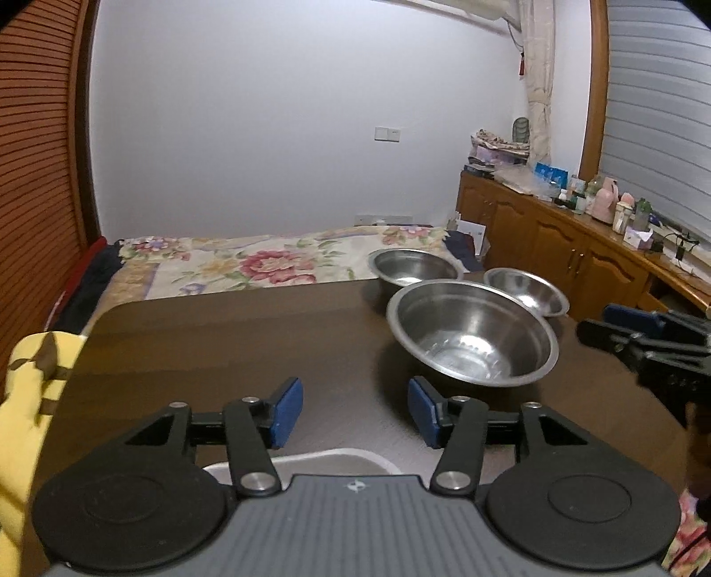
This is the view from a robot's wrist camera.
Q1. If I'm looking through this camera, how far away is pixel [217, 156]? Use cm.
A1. 172.5 centimetres

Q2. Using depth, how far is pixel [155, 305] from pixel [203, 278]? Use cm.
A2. 66.3 centimetres

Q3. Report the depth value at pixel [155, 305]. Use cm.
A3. 39.5 centimetres

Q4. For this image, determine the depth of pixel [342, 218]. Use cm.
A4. 217.1 centimetres

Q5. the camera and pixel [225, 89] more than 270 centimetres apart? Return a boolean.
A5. false

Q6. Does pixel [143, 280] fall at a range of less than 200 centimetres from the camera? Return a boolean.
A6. true

